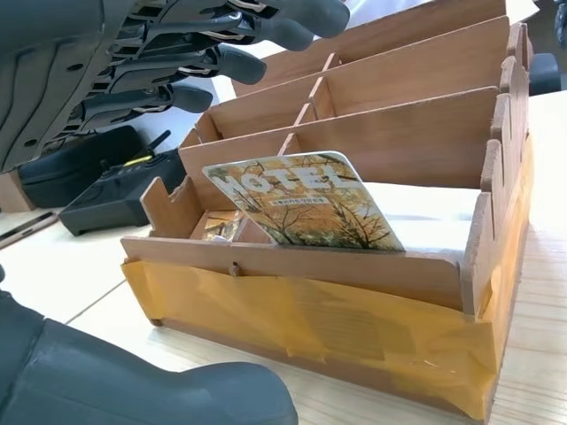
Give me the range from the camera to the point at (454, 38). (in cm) The depth is 19.6cm.
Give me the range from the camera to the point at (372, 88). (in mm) That's 226mm.
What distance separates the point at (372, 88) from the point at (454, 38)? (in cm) ~4.7cm
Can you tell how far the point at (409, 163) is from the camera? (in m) Roughly 0.187m.
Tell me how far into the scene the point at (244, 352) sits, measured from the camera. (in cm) Somewhere near 20.6cm.
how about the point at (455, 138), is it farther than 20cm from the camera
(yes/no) No.
